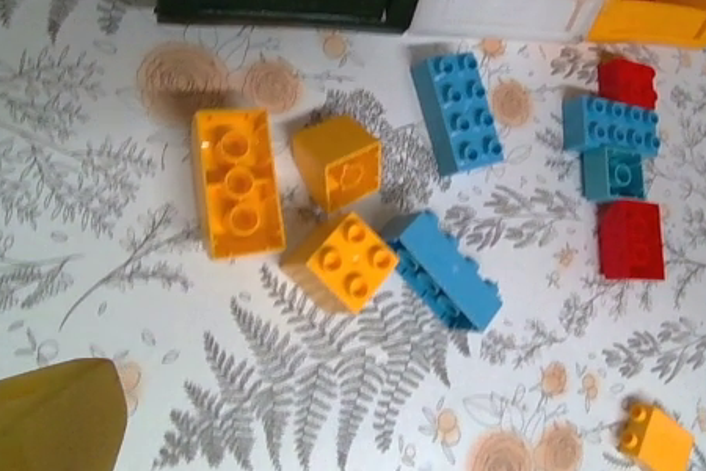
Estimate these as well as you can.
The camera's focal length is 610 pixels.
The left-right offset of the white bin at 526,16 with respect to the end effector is 0.064 metres to the right.
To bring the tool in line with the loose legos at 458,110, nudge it right.
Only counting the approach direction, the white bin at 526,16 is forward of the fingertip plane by 0.271 metres.
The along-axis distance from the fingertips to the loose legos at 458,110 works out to 0.237 metres.
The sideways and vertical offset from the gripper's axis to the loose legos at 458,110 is 0.026 metres to the right and 0.049 metres down.
